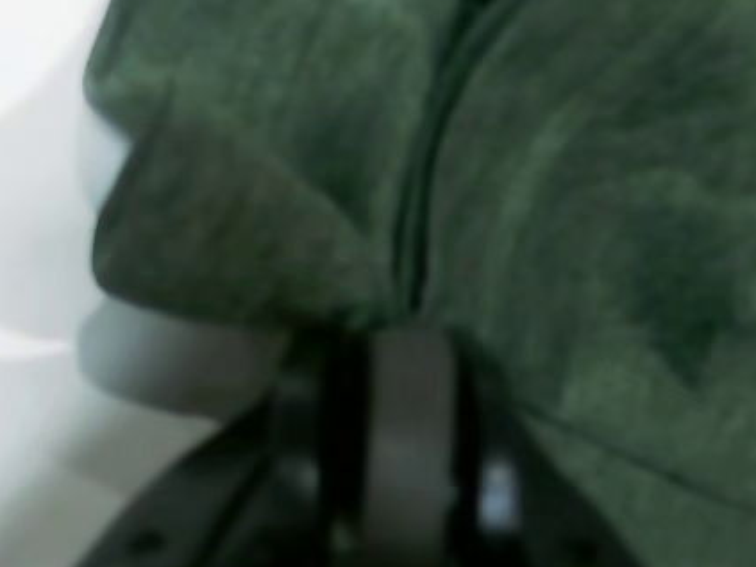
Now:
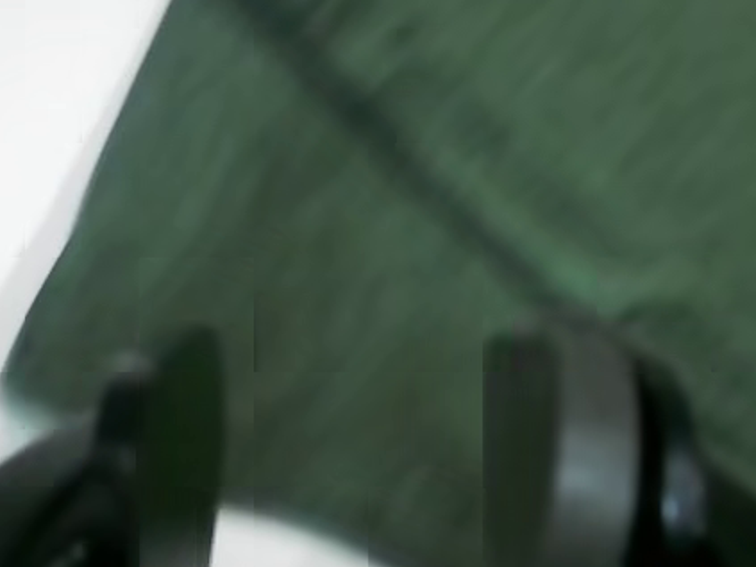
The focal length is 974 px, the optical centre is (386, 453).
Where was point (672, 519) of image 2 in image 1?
on the gripper
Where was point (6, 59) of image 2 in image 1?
out of view
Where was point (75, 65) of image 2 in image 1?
out of view
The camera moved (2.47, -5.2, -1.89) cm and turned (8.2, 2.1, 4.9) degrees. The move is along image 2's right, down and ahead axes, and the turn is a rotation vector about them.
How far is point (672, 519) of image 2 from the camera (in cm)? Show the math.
Same point in image 1: it moves with the camera, so can't triangulate
Depth by eye ≈ 8.8 cm
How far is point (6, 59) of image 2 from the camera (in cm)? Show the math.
Same point in image 1: out of view, so can't triangulate
Depth by eye ≈ 16.7 cm
